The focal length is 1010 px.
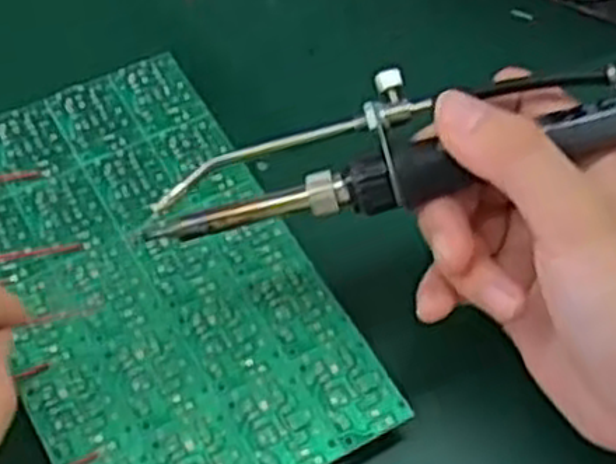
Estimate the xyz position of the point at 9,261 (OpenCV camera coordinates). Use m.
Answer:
(-0.099, 0.010, 0.343)

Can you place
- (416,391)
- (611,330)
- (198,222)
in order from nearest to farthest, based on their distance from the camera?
(611,330) → (198,222) → (416,391)

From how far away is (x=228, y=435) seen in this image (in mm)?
312

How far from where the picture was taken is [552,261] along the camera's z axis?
28.0cm

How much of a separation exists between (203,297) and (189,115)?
0.078 m

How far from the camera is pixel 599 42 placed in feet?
1.441

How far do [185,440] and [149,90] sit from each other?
142mm

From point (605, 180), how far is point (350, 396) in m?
0.103

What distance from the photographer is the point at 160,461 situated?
30.6 cm

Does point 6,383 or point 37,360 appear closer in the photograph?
point 6,383

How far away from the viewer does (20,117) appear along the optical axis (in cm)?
37.7

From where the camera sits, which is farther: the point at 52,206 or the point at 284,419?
the point at 52,206

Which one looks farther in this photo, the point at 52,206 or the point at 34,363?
the point at 52,206

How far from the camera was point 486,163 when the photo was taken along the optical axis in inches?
11.24

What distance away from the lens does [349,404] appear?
319 millimetres

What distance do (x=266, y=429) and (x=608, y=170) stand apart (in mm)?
130

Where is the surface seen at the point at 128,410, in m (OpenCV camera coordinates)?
(-0.055, 0.055, 0.315)

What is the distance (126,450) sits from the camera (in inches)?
12.11

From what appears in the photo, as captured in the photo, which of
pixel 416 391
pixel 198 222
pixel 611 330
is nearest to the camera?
pixel 611 330

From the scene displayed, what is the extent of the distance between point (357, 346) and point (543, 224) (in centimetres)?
8.1

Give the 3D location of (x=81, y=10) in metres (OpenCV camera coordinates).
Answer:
(-0.106, -0.104, 0.481)

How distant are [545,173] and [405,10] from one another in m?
0.185

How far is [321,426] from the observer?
31.4 cm
